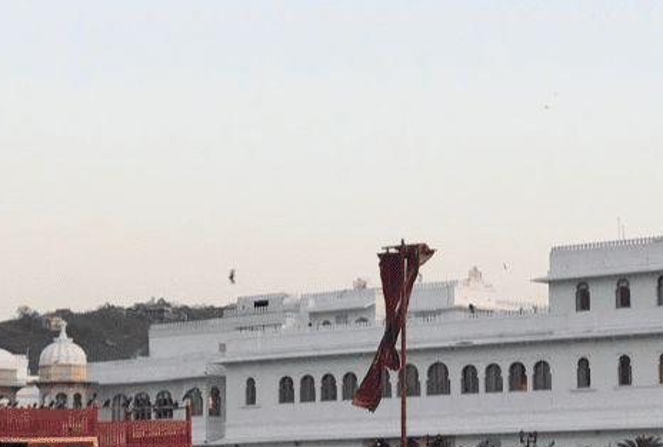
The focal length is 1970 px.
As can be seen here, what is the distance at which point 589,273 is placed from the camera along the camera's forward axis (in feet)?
259

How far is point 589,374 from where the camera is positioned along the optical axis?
79.1m

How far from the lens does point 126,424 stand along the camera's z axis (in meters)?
42.2

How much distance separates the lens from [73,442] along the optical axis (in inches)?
1625

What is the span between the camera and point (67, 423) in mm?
41494

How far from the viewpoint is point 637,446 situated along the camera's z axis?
75.4 m
